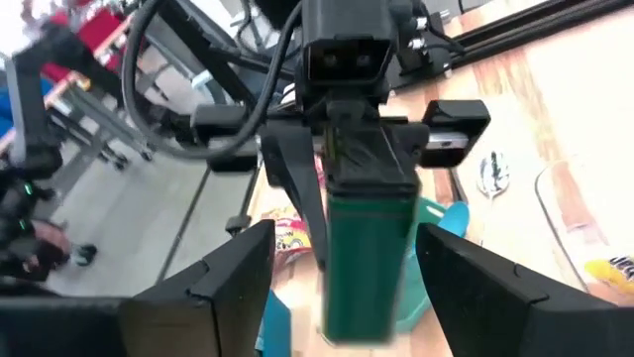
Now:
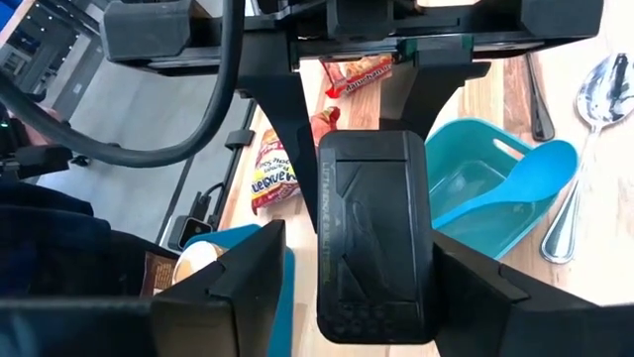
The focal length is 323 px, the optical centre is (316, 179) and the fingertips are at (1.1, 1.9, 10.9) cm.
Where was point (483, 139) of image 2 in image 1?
[421, 207]
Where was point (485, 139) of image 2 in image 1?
[422, 207]
